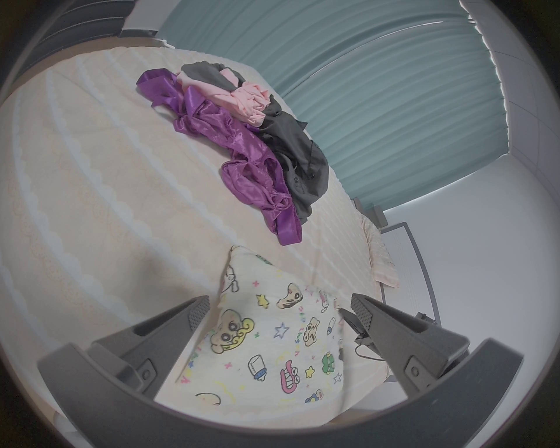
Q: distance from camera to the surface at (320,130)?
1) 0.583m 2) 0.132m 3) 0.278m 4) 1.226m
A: 4) 1.226m
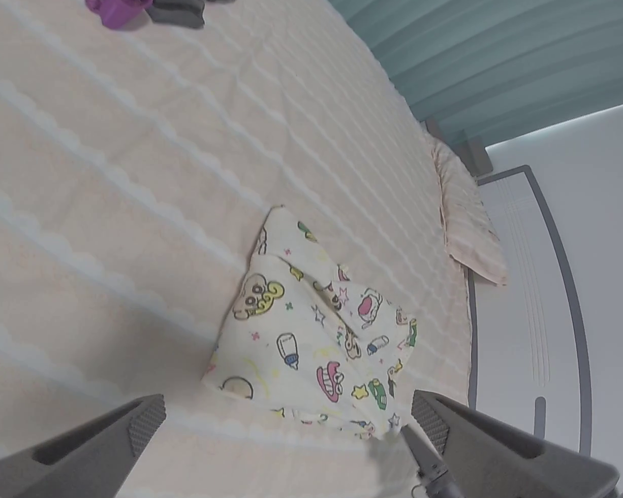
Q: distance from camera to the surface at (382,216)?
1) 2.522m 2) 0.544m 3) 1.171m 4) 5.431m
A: 2) 0.544m
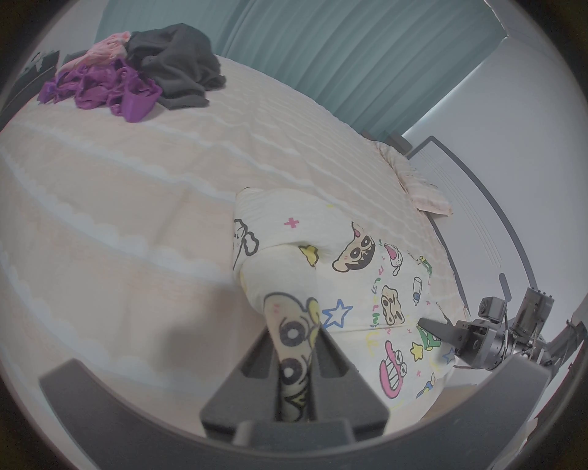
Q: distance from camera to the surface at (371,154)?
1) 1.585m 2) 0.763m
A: 2) 0.763m
